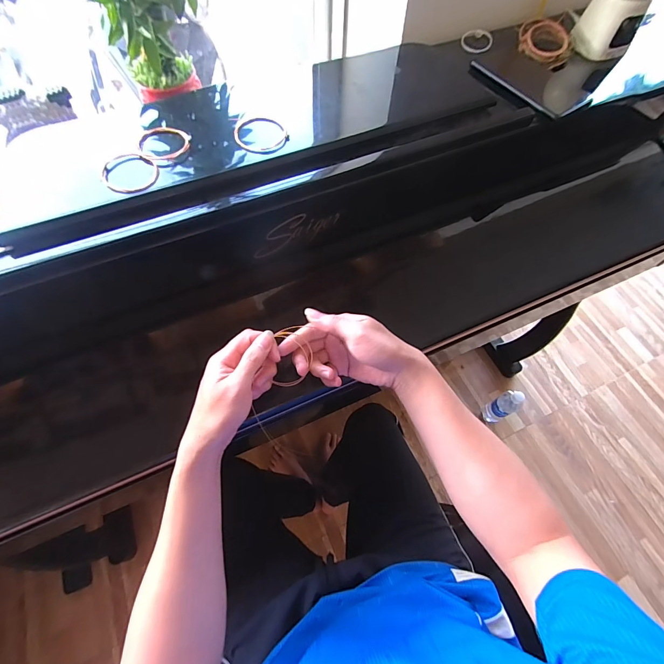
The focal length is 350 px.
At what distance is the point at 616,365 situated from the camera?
49.19 inches

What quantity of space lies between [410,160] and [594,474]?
118.8 cm

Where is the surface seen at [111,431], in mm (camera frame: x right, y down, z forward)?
(-1295, 585, 2043)

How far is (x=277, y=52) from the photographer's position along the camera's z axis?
120.8 cm

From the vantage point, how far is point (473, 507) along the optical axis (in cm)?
37.4

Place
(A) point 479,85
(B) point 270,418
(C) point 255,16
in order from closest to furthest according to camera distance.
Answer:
(B) point 270,418 < (A) point 479,85 < (C) point 255,16

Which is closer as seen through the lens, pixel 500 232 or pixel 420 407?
pixel 420 407

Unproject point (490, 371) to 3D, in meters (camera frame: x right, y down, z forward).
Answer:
(0.567, 0.140, 1.245)

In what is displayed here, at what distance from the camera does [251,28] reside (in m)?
1.146

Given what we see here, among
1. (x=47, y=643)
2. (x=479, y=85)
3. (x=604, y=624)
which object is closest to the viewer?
(x=604, y=624)

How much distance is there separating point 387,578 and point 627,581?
981 millimetres

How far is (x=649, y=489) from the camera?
1.076 metres

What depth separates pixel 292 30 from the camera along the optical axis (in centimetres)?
116.8

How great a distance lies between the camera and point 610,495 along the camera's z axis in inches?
42.23

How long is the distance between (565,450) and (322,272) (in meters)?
1.046

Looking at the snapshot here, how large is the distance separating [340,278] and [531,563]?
45.43 inches

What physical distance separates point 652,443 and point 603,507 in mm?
283

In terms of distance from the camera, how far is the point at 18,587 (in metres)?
0.992

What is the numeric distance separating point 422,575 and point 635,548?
0.976m

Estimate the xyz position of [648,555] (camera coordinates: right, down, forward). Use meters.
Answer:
(0.915, 0.647, 1.004)

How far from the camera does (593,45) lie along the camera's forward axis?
20.35 inches

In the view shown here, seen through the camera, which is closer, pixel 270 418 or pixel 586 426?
pixel 270 418
